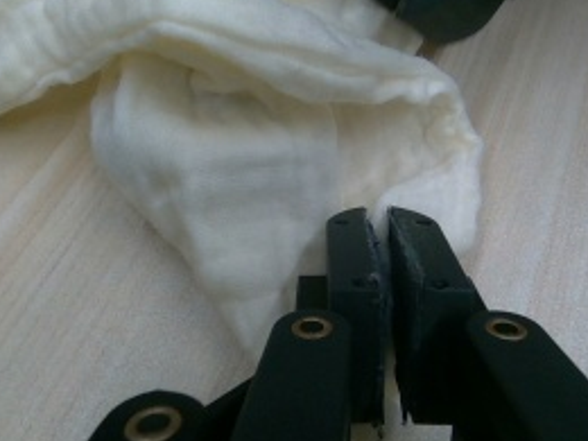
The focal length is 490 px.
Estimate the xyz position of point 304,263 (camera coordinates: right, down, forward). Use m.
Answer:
(0.002, 0.008, 0.091)

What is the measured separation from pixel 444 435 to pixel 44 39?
111 millimetres

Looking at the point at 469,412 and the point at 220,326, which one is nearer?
the point at 469,412

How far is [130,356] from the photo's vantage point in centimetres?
11.0

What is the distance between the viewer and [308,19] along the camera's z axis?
0.271ft

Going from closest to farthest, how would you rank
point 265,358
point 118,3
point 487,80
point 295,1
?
point 265,358, point 118,3, point 295,1, point 487,80

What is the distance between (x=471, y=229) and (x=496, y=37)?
7.6 cm

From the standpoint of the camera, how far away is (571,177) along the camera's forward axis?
122 mm

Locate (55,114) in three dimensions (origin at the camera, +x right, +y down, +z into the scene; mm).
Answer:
(-63, -29, 137)

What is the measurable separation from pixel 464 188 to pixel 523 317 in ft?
0.12

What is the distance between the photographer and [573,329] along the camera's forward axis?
107 mm

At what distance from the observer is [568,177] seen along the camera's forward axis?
0.12m

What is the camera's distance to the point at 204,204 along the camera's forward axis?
8.8 cm

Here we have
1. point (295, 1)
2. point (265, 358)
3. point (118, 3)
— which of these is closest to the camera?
point (265, 358)

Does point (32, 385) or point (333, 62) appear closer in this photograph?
point (333, 62)

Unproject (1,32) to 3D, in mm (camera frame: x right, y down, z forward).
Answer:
(-60, -38, 105)

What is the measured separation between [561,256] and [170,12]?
10.0 centimetres

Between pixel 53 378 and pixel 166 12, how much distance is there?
3.12 inches

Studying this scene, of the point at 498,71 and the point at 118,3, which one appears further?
the point at 498,71

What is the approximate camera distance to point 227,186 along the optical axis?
88 millimetres

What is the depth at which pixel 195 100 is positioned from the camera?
0.302 feet

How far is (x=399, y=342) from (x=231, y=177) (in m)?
0.04

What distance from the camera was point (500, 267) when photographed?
11.3 centimetres
